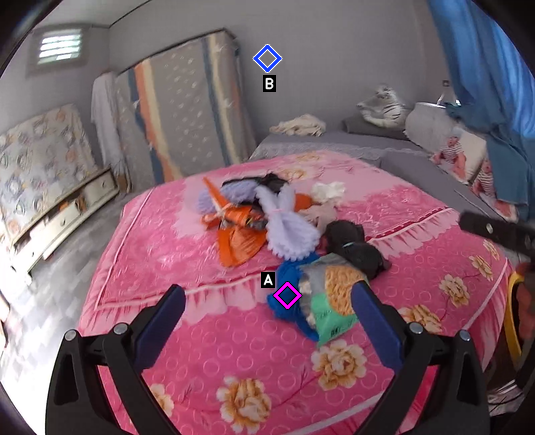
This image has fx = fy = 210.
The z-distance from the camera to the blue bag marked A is 178 mm.
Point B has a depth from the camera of 1705 mm.
